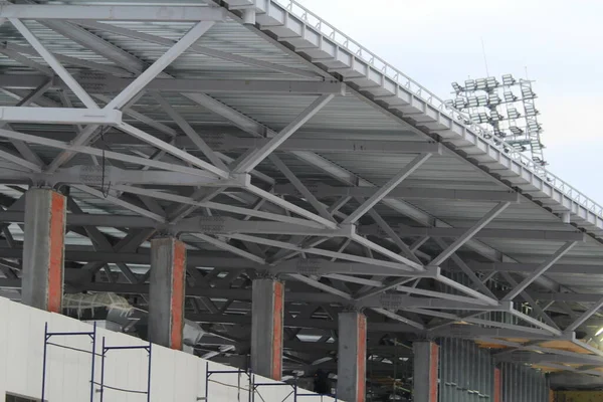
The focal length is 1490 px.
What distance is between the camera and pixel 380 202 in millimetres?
52656

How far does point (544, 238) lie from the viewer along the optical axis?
53.9 metres

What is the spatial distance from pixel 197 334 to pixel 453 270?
38.6 feet

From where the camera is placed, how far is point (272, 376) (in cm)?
5338

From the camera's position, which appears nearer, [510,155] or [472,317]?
[510,155]

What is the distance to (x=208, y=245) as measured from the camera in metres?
60.8

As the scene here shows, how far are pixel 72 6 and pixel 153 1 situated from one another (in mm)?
1738

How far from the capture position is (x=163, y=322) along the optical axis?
46.4m

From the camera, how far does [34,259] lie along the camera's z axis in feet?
130

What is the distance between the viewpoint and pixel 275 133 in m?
42.8

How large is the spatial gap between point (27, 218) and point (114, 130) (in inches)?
153

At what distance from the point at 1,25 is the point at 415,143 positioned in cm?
1417

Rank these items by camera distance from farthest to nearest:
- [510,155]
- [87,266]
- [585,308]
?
1. [585,308]
2. [87,266]
3. [510,155]

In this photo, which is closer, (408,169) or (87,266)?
(408,169)

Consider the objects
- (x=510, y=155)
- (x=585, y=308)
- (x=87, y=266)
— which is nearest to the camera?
(x=510, y=155)

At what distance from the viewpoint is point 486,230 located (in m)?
55.0

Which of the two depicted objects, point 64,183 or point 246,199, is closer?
point 64,183

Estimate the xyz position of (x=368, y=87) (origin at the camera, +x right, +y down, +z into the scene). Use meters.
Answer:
(1.73, -2.93, 38.56)

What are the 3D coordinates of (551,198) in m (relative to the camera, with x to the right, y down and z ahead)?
(8.62, -0.09, 51.28)

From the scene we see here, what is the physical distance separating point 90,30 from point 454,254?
25.7 meters

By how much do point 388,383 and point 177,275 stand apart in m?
33.4

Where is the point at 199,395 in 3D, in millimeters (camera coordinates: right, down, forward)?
(-3068, 5849, 44688)

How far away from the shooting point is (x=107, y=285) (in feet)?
195
